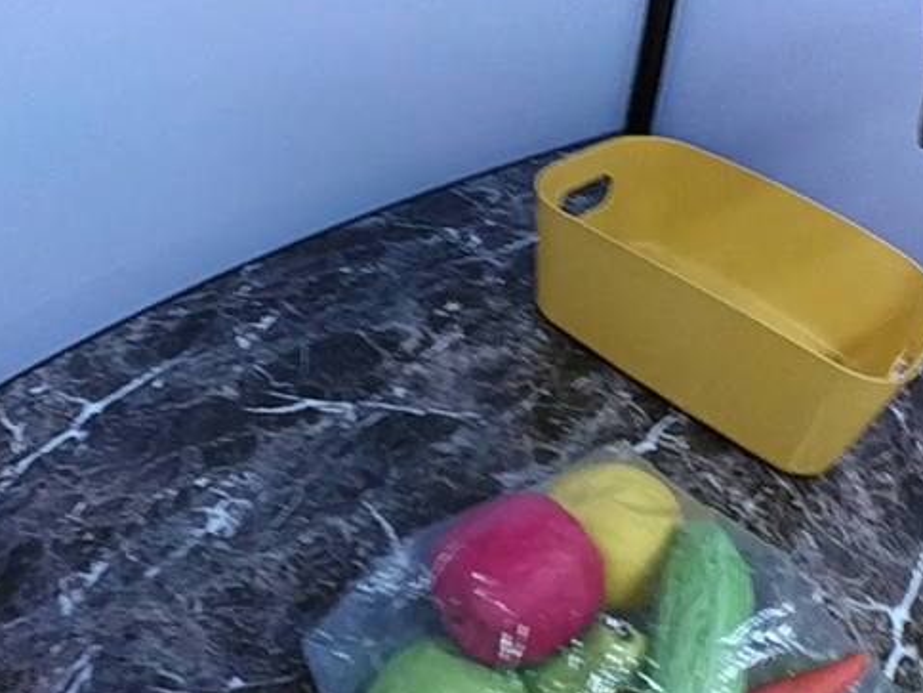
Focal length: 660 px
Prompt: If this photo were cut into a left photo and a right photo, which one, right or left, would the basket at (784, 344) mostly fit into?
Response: Right.

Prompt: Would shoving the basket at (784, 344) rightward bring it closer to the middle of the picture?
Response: No.

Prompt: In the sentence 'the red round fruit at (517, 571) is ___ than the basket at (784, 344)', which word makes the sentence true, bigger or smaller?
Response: Smaller.

